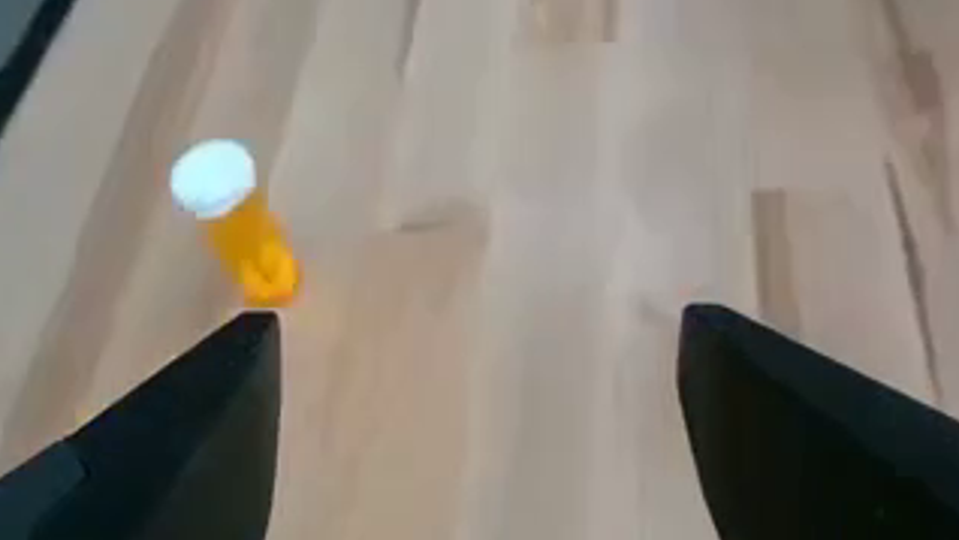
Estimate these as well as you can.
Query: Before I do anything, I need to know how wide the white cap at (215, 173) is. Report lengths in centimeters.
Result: 2.6 centimeters
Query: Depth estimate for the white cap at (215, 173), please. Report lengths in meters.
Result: 0.303 meters
